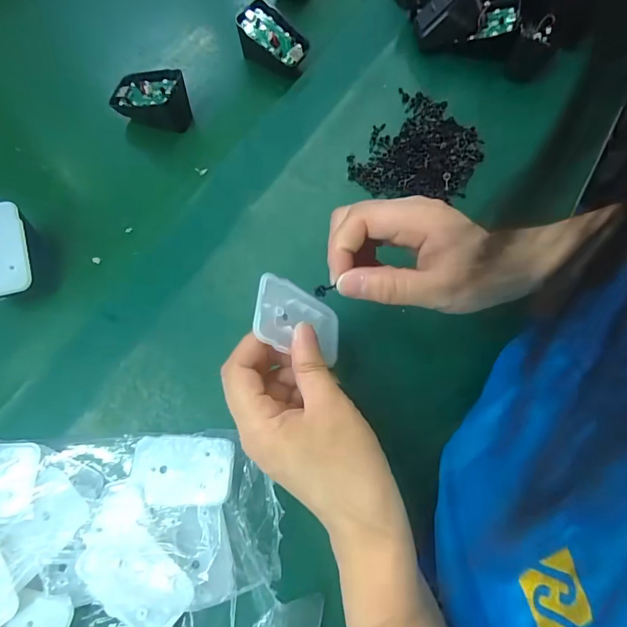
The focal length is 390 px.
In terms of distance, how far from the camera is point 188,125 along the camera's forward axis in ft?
1.25

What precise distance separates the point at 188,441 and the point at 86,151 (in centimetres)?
71.8

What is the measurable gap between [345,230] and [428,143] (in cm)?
22.1

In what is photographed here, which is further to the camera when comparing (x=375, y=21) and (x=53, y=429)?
(x=375, y=21)

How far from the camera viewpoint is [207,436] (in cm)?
27.6

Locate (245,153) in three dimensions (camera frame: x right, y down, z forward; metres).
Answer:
(-0.063, -0.149, 0.367)

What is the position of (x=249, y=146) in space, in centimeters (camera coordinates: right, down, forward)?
(-6.0, -15.6, 37.0)

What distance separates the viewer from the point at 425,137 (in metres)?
0.38

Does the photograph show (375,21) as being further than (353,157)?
Yes

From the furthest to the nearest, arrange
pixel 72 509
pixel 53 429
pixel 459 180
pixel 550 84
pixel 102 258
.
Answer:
pixel 550 84 → pixel 459 180 → pixel 102 258 → pixel 53 429 → pixel 72 509

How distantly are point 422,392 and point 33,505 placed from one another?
0.873ft

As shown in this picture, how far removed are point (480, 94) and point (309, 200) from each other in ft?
0.82

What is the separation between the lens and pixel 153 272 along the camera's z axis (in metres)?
0.33

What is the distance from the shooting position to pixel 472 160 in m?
0.38

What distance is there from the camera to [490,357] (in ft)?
0.95

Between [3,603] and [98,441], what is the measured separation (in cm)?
9.5

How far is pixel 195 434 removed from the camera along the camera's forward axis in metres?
0.28

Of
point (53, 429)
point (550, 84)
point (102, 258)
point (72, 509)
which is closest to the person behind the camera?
point (72, 509)

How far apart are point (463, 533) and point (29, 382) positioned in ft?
1.02

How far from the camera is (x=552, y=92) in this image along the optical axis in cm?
43.2

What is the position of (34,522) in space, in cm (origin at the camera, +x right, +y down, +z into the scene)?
(-17.0, 12.7, 24.1)

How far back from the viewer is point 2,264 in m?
0.29

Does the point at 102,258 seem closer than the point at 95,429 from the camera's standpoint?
No
